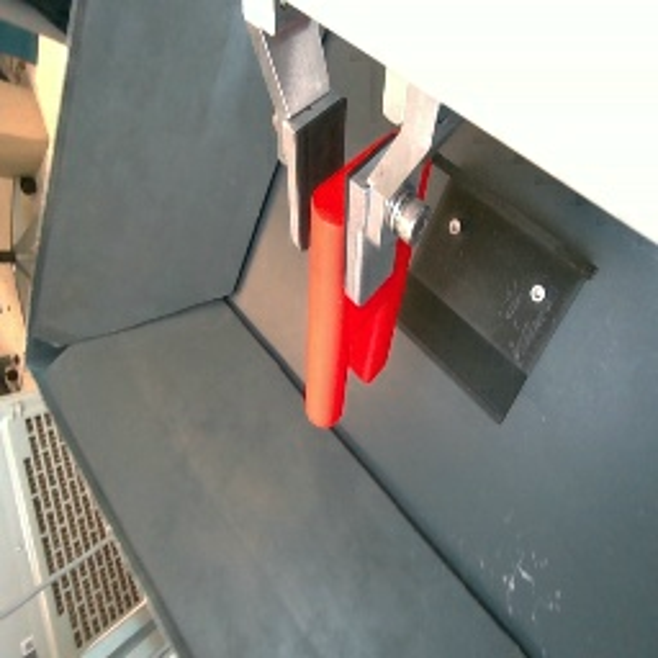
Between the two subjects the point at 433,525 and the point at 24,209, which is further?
the point at 24,209

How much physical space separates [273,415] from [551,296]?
0.897 ft

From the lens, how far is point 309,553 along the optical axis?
0.38 metres

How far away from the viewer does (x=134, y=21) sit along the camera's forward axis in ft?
1.21

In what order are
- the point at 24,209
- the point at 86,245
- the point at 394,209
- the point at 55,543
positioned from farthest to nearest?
1. the point at 24,209
2. the point at 55,543
3. the point at 86,245
4. the point at 394,209

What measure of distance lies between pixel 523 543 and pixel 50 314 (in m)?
0.53

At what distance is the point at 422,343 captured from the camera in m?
0.33

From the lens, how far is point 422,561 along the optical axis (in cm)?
36.6

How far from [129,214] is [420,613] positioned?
16.42 inches

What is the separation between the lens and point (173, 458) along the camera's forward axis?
418mm

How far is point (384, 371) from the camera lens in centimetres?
39.2

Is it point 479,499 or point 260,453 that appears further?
point 260,453

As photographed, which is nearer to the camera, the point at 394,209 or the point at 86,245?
the point at 394,209

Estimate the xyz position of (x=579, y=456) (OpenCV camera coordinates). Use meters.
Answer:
(0.201, 0.075, 0.310)

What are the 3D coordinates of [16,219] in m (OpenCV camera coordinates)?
(-1.473, -0.396, 1.919)

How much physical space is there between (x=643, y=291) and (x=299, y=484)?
12.15 inches

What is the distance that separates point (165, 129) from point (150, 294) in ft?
0.48

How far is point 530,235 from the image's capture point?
0.27 m

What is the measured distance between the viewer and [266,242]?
454 mm

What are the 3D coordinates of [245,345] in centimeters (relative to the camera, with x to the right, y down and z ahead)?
(-8.8, 1.5, 46.5)

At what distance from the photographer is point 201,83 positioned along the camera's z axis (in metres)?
0.39

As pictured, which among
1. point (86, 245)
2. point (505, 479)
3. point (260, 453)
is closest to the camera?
point (505, 479)

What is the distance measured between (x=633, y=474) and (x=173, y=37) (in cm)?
47.5
